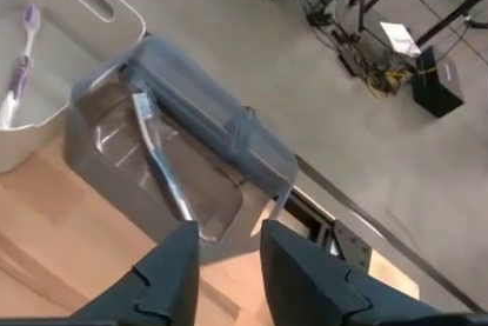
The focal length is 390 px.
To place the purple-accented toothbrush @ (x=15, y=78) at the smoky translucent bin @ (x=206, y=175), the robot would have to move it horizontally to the right in the image.
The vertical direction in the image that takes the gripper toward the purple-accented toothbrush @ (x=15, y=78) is up.
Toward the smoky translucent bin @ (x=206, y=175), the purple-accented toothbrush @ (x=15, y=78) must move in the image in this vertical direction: down.
